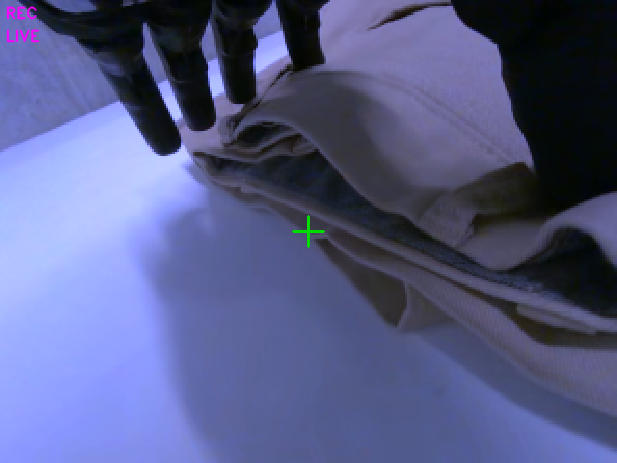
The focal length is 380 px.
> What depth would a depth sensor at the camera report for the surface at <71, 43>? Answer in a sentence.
The camera sees the surface at <71, 43> at a depth of 50.8 centimeters.
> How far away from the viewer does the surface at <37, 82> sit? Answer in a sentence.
Looking through the camera, the surface at <37, 82> is about 49.9 centimeters away.
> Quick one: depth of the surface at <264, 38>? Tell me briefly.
The surface at <264, 38> is at a depth of 65.9 centimeters.
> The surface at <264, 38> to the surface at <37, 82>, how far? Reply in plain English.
Straight-line distance, the surface at <264, 38> to the surface at <37, 82>: 35.4 centimeters.
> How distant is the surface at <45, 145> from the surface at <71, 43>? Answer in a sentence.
In the real scene, the surface at <71, 43> and the surface at <45, 145> are separated by 15.6 centimeters, point to point.
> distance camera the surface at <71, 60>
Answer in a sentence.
The camera sees the surface at <71, 60> at a depth of 51.4 centimeters.
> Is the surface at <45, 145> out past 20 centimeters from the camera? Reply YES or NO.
YES
